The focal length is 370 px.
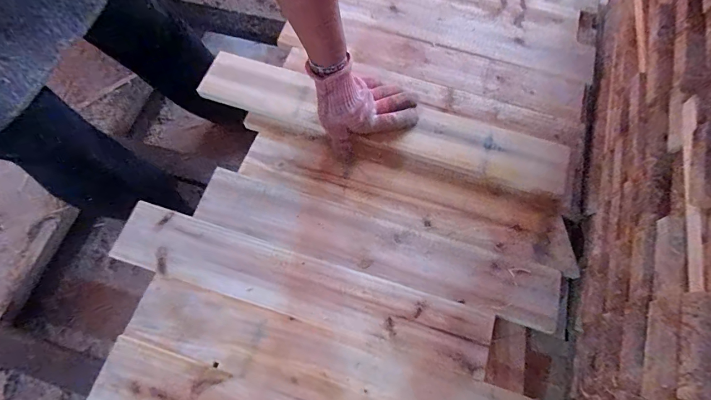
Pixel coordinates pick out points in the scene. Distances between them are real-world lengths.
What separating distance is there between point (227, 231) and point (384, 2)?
0.484 meters

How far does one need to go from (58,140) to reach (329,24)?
406 mm

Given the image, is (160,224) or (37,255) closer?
(160,224)

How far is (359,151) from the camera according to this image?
1.770 feet

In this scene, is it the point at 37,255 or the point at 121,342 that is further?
the point at 37,255

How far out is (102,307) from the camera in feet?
2.794

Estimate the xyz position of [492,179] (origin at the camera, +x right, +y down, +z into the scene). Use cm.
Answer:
(19.7, -2.9, 53.3)

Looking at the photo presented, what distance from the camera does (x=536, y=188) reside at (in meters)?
0.536

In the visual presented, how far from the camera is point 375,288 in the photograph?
48.0cm

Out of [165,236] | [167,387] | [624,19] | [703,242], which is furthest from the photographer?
[624,19]

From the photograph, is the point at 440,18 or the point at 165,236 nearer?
the point at 165,236

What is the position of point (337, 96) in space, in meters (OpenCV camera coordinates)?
(-0.023, -0.133, 0.476)

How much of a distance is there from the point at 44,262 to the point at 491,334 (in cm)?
97.4

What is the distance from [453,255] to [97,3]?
60.5 centimetres

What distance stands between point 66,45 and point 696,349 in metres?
0.756

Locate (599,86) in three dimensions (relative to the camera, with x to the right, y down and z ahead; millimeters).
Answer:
(404, -189, 616)

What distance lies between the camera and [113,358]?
17.28 inches

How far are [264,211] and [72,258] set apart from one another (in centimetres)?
65.2

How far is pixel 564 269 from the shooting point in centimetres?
49.4

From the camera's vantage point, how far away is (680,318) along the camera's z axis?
0.978 ft

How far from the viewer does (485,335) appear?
463mm

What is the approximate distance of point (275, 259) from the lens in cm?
49.3

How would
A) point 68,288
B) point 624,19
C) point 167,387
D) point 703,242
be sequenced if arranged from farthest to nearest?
point 68,288, point 624,19, point 167,387, point 703,242
